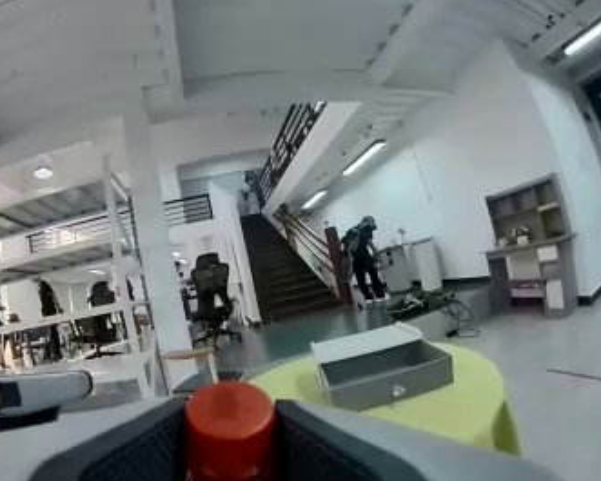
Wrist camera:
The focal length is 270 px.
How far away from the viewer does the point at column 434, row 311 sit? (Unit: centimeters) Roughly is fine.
270 centimeters or so.
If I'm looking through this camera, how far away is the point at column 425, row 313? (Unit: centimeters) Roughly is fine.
Maybe 270 centimeters.
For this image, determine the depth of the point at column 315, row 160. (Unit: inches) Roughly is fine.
About 177 inches.
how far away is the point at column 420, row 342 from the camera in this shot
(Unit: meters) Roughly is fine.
Somewhere near 0.59 meters.
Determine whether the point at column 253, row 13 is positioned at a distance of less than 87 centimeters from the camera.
no
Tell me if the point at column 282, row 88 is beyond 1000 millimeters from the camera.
yes
